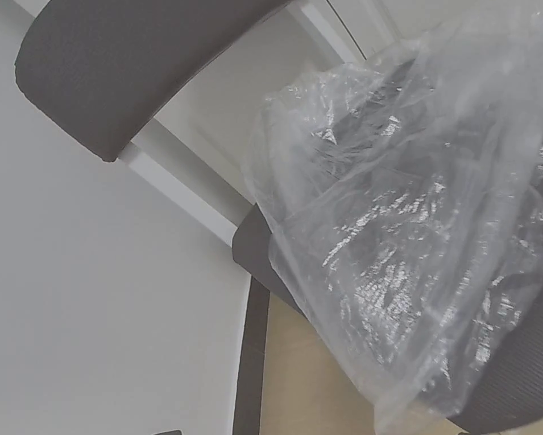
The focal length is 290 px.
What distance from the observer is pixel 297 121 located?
0.925 feet

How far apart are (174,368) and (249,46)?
65.9 cm

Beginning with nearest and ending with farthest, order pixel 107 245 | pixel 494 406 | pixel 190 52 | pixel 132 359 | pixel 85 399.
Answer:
pixel 494 406, pixel 190 52, pixel 85 399, pixel 132 359, pixel 107 245

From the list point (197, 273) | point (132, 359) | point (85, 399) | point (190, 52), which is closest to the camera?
point (190, 52)

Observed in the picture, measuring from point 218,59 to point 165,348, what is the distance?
592 millimetres

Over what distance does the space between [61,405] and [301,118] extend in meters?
0.57

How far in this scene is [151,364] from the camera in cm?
56.1

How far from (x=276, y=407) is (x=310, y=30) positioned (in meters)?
0.82

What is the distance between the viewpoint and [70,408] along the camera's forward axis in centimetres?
39.4

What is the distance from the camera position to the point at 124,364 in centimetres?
51.6

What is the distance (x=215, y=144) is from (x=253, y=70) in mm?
181

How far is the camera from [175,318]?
669mm

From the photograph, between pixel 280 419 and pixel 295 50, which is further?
pixel 280 419

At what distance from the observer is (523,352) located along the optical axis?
0.09 metres

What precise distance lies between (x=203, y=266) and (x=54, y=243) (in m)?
0.39

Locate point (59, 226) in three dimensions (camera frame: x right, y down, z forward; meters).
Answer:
(-0.437, -0.003, 0.557)

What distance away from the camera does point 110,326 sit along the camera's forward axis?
1.763 ft

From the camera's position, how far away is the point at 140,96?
0.32 metres

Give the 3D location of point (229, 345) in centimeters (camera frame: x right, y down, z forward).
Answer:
(-12.0, 33.9, 74.7)

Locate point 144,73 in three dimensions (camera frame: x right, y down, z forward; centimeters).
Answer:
(-14.3, -16.6, 32.2)

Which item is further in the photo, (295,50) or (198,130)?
(198,130)

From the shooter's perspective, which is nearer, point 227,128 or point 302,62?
point 302,62

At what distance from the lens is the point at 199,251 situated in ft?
2.75
